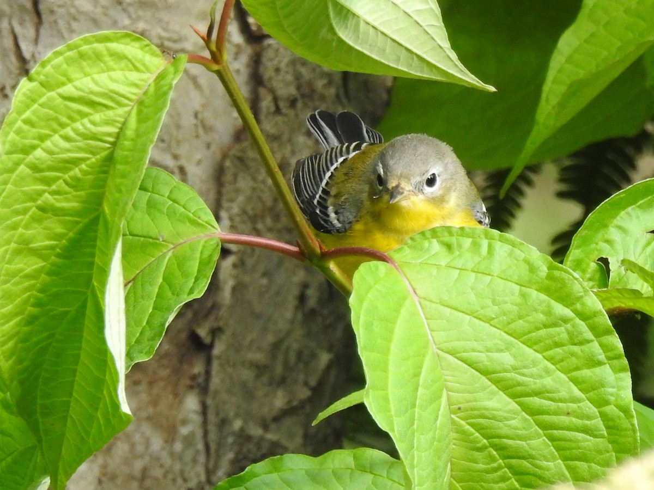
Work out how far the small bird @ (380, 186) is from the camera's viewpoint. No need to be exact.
10 in
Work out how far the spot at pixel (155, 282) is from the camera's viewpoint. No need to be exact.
6 in
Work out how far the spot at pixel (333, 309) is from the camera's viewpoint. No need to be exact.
9 in
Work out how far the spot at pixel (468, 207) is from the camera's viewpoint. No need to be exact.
10 in
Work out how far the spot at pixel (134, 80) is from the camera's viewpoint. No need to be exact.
6 in
